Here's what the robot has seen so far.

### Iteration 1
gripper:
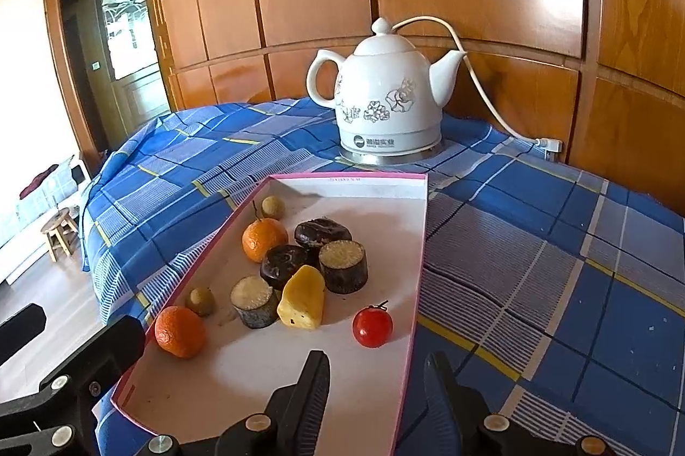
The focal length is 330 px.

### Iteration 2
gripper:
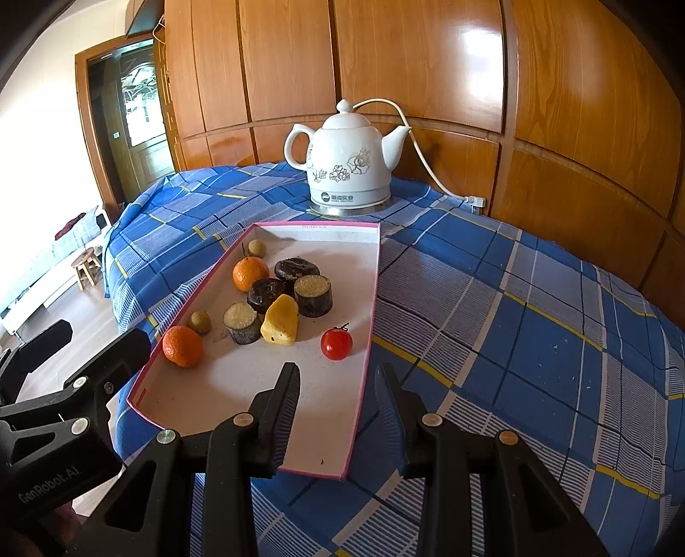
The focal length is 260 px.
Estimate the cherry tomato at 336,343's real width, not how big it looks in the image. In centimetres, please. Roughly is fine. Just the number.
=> 3
